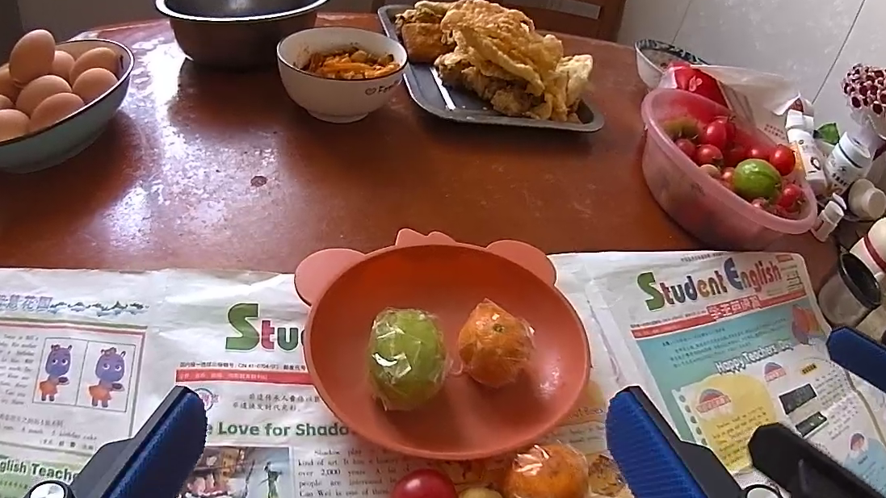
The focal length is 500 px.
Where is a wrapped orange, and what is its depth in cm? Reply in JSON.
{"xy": [495, 344], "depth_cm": 24.3}
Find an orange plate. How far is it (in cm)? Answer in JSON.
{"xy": [323, 309], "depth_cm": 25.7}
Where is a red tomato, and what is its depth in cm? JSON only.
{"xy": [421, 497], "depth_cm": 20.0}
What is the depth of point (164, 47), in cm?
48.6
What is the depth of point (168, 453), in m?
0.089
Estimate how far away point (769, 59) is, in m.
0.729
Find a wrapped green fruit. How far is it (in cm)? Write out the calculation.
Position in the image: (408, 357)
Edge pixels: (407, 309), (407, 410)
Apparent span = 410 − 309 = 101 px
Physical span ≈ 5.0 cm
Distance from the camera = focal length × physical span / apparent span = 500 × 5.0 / 101 = 24.8 cm
